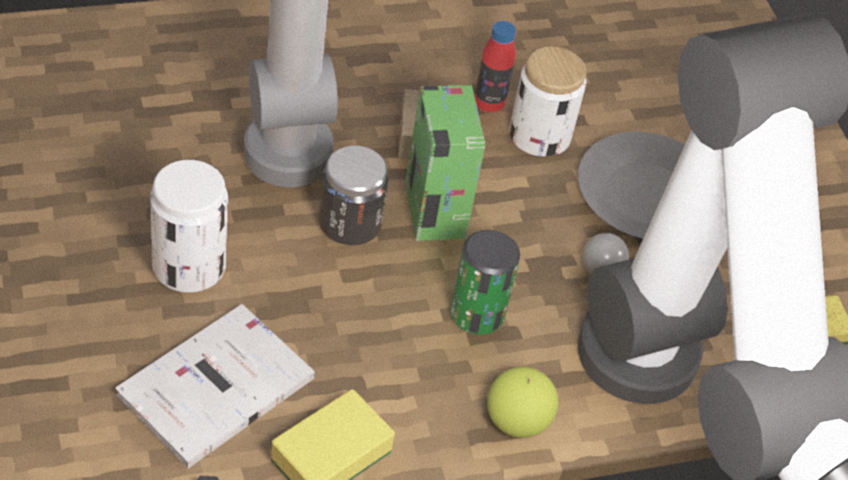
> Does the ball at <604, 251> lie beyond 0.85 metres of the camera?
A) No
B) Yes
B) Yes
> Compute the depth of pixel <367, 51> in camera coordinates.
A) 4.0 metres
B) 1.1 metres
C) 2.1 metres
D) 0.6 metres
C) 2.1 metres
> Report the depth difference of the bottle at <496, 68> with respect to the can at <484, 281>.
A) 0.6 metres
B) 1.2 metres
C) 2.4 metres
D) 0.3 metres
D) 0.3 metres
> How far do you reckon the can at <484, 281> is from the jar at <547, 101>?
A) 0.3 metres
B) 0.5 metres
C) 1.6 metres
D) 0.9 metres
A) 0.3 metres
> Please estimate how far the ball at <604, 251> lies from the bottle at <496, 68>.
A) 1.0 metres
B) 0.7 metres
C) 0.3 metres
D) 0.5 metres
C) 0.3 metres
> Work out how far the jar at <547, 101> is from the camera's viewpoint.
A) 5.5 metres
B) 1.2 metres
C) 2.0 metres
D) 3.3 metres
C) 2.0 metres
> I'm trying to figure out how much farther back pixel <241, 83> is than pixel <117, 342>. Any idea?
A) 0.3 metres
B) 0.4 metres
A) 0.3 metres
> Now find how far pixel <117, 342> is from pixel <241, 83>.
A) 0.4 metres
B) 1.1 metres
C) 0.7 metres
A) 0.4 metres
